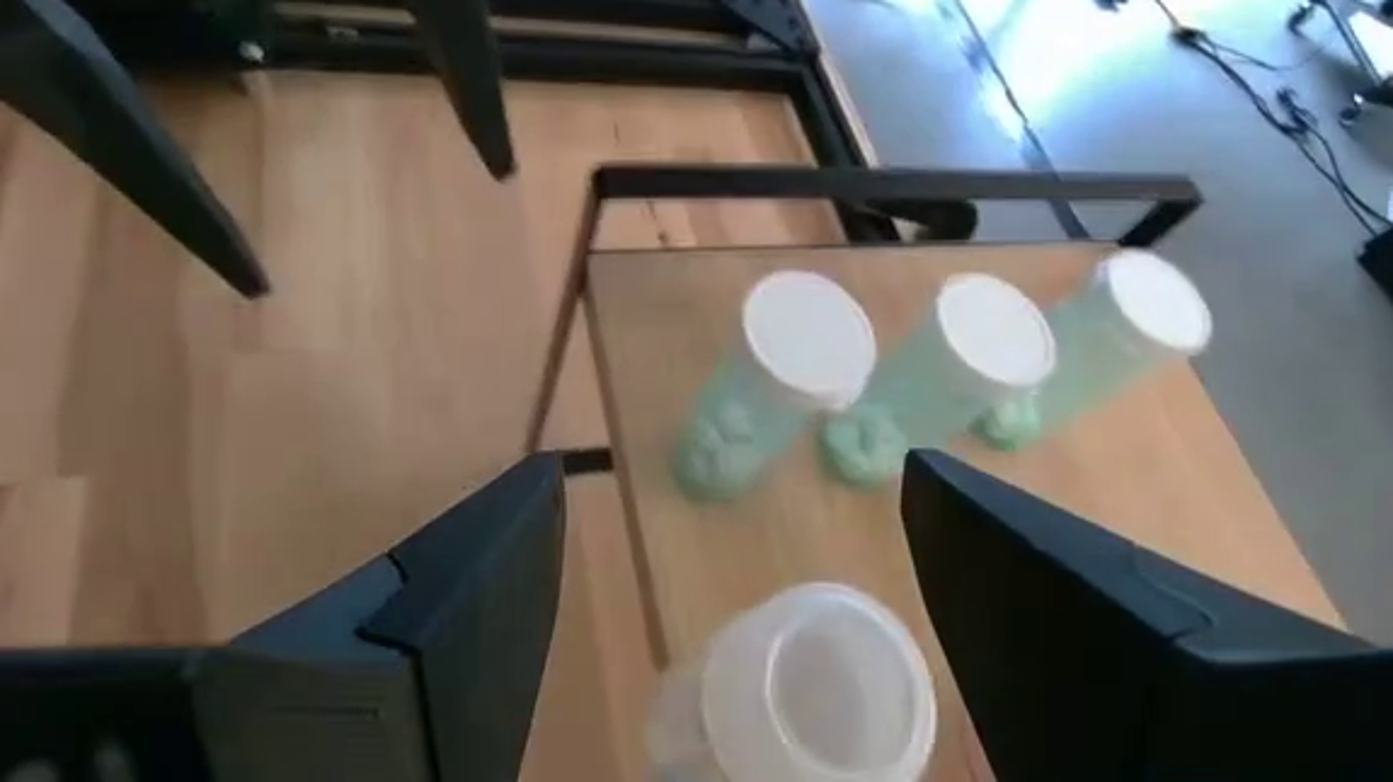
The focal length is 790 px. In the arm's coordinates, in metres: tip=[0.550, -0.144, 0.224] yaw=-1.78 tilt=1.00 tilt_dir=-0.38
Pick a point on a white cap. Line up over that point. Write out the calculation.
White cap: at (810, 335)
Spot straight below the gripper: (547, 738)
Error right in the picture ≈ 0.018 m
Error up in the picture ≈ 0.036 m
Picture right, in the arm's axes = (cos(yaw), sin(yaw)) = (cos(-1.78), sin(-1.78)) = (-0.208, -0.978)
Picture up, in the arm's axes = (-sin(yaw), cos(yaw)) = (0.978, -0.208)
Move = error right × picture right + error up × picture up = 0.018 × (-0.208, -0.978) + 0.036 × (0.978, -0.208) = (0.031, -0.025) m
New position = tip + move = (0.550, -0.144) + (0.031, -0.025) = (0.581, -0.169) m
Length of the move = √(0.031² + (-0.025)²) = 0.040 m
Lined up before the move (within 0.02 m)? 0.040 ≥ 0.02, so no
